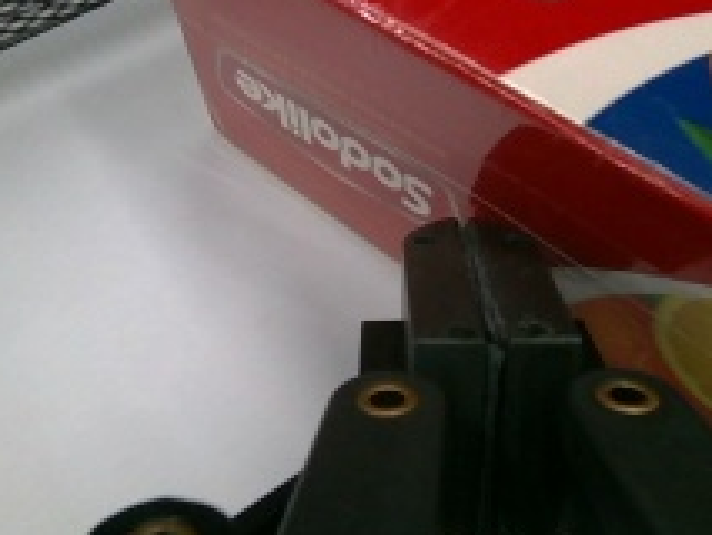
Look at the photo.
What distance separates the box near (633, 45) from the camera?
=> 3.0 in or so.
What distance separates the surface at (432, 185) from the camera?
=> 3.7 in or so.
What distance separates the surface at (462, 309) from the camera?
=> 3.1 in or so.
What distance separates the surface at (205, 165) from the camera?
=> 5.8 in or so.
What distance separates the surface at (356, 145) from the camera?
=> 4.5 in or so.
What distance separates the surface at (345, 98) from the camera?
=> 4.5 in or so.
